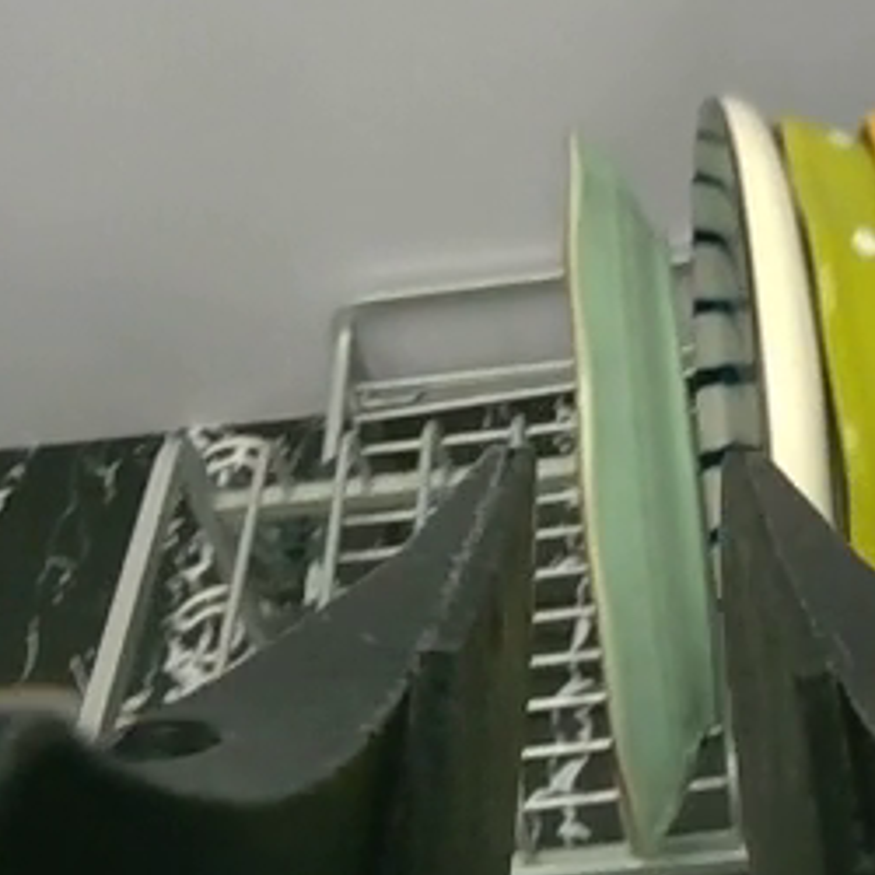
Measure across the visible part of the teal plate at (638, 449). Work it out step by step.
Actual size ~ 16.3 cm
Edges: (611, 166), (671, 828)
Apparent size = sqrt((671 - 611)**2 + (828 - 166)**2) = 665 px
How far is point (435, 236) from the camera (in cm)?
72.7
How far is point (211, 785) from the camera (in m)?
0.065
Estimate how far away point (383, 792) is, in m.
0.068
